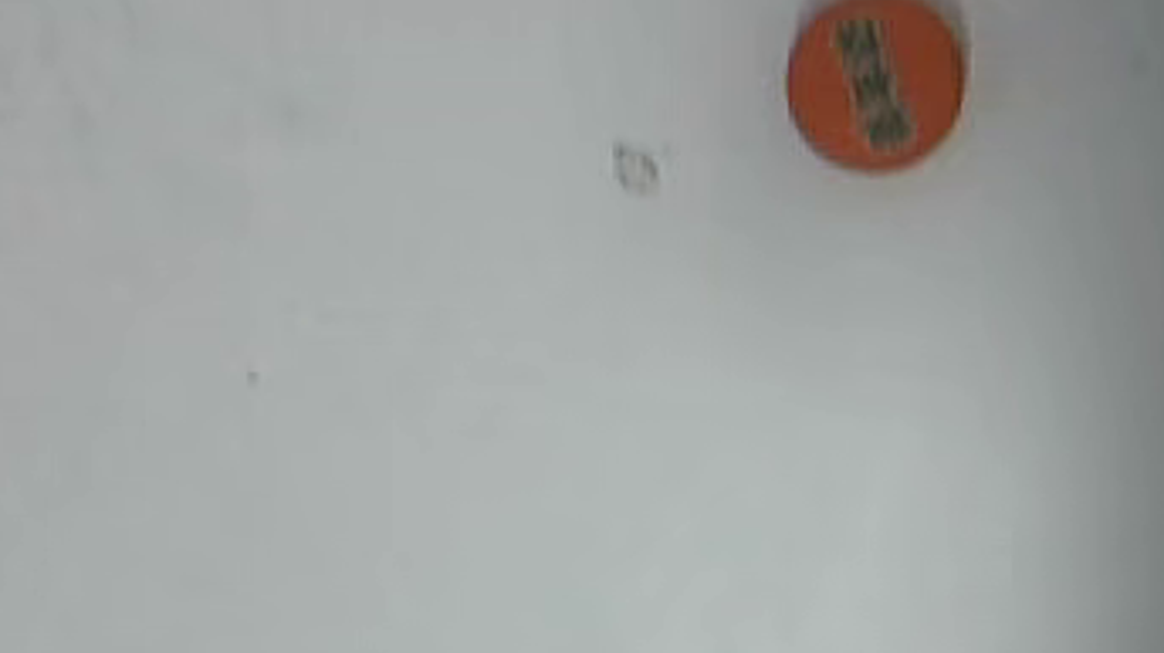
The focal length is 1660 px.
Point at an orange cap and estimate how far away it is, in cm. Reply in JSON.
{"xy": [878, 59], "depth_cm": 26.0}
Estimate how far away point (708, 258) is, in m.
0.284
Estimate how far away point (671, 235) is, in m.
0.283
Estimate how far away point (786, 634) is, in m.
0.301
